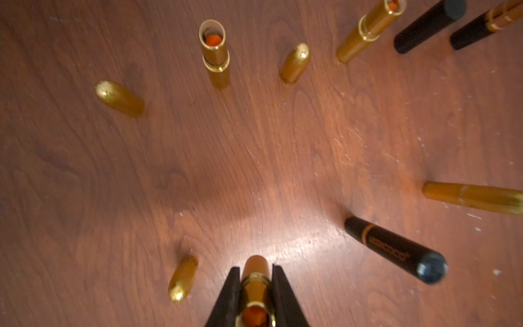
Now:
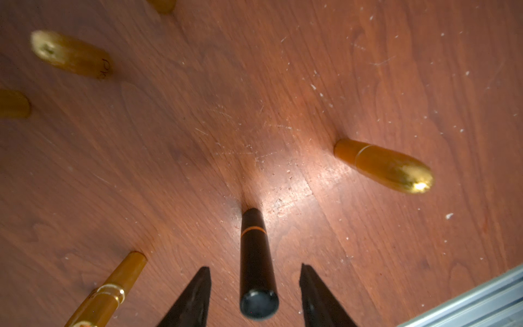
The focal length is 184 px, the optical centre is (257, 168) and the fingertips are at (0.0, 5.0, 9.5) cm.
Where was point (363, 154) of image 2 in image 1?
[468, 189]
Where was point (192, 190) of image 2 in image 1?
[314, 185]
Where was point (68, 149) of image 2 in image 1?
[237, 121]
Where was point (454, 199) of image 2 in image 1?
[501, 258]
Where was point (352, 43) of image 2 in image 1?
[446, 120]
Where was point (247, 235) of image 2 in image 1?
[373, 229]
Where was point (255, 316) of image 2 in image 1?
[429, 280]
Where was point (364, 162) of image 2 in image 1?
[472, 194]
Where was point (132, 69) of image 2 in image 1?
[309, 85]
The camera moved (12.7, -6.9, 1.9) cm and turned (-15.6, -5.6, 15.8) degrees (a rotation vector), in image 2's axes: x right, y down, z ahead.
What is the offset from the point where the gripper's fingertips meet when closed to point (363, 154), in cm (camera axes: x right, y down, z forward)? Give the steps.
Match in image 1: (468, 189)
Lens distortion: small
Corrected for the turn = (468, 189) rotated by (15.6, 5.6, -15.8) degrees = (519, 66)
Shift in x = 519 - 363 = 156 px
Pixels from centre = 519 - 257 = 262 px
Depth = (focal length · move right - pixels from centre · move ahead) / shift = (184 · 12.7 - 262 · 1.9) / 156 = (2336.8 - 497.8) / 156 = 1839 / 156 = 11.8 cm
Right of the camera = (x - centre x) · depth / focal length = (363 - 257) · 11.8 / 184 = 6.8 cm
Down from the camera = (y - centre y) · depth / focal length = (154 - 168) · 11.8 / 184 = -0.9 cm
From the fingertips = (right, down, depth) - fingertips = (6.8, -0.9, 11.8) - (0.0, 5.0, 9.5) = (6.8, -5.9, 2.3) cm
Between the fingers? no
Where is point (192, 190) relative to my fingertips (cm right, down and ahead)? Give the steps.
Match in image 1: (314, 185)
Lens distortion: small
Corrected for the turn = (314, 185) rotated by (15.6, 5.6, -15.8) degrees = (331, 115)
Shift in x = 331 - 192 = 139 px
Pixels from centre = 331 - 257 = 74 px
Depth = (focal length · move right - pixels from centre · move ahead) / shift = (184 · 12.7 - 74 · 1.9) / 139 = (2336.8 - 140.6) / 139 = 2196.2 / 139 = 15.8 cm
Right of the camera = (x - centre x) · depth / focal length = (192 - 257) · 15.8 / 184 = -5.6 cm
Down from the camera = (y - centre y) · depth / focal length = (190 - 168) · 15.8 / 184 = 1.9 cm
From the fingertips = (right, down, depth) - fingertips = (-5.6, 1.9, 15.8) - (0.0, 5.0, 9.5) = (-5.6, -3.1, 6.3) cm
Between the fingers? no
